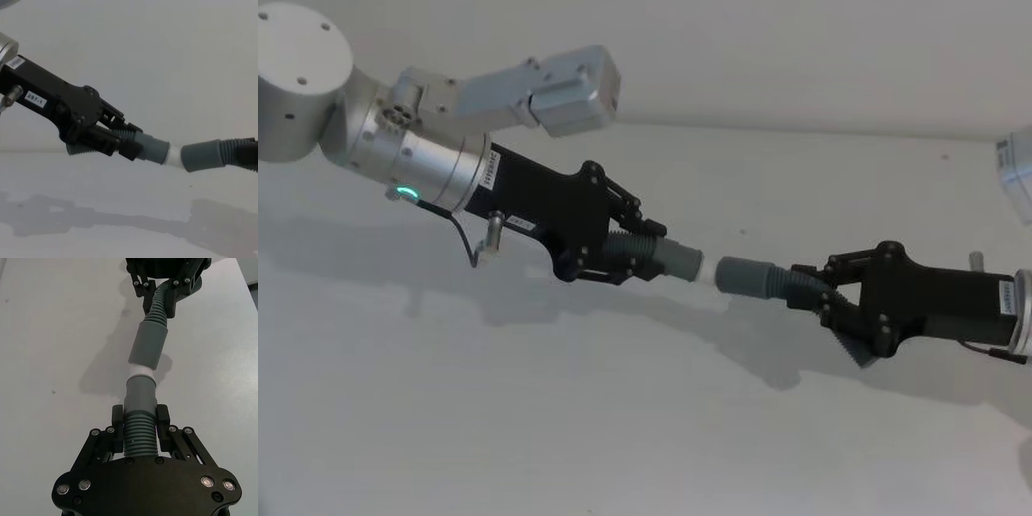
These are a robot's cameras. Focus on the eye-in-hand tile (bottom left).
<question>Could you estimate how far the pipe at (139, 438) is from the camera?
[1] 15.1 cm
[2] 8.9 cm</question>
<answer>1</answer>
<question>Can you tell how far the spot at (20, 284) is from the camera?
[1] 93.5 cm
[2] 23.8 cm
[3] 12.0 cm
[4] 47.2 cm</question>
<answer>4</answer>
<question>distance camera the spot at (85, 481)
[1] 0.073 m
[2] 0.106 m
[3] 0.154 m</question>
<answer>2</answer>
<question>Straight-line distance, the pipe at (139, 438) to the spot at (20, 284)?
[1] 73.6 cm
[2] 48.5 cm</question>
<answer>2</answer>
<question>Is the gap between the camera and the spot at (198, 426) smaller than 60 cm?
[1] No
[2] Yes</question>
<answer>2</answer>
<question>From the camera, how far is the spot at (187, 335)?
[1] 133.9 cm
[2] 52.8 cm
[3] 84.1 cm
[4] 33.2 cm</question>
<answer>4</answer>
